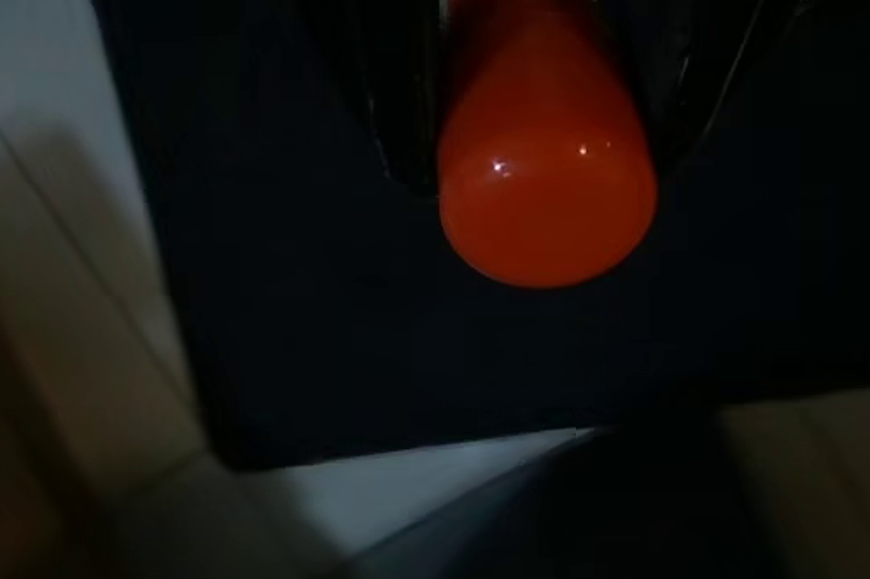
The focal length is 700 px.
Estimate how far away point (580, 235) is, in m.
0.078
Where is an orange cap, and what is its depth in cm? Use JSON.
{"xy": [543, 158], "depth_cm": 7.1}
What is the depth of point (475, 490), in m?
0.781
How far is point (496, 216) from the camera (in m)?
0.076
